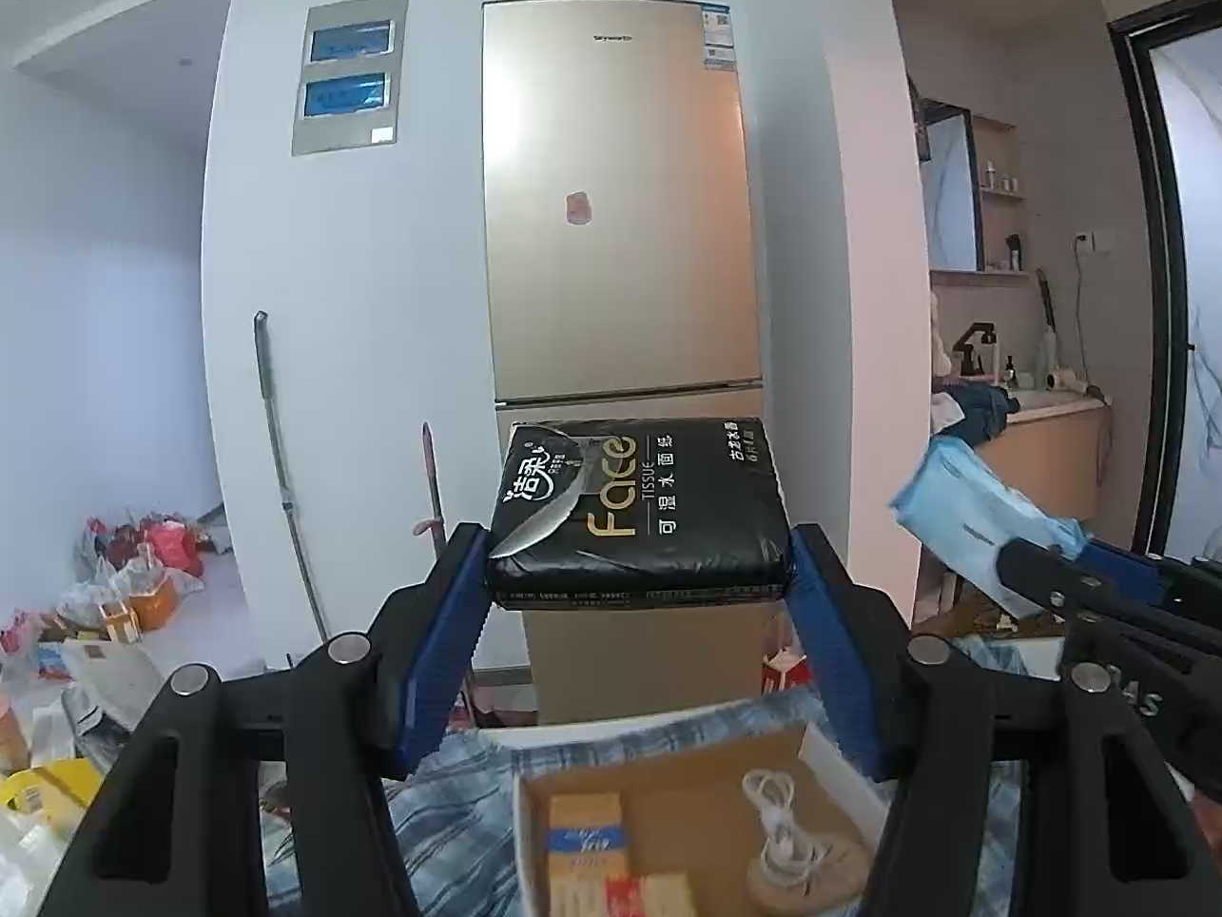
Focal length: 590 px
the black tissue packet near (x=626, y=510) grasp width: 2.4 inches.
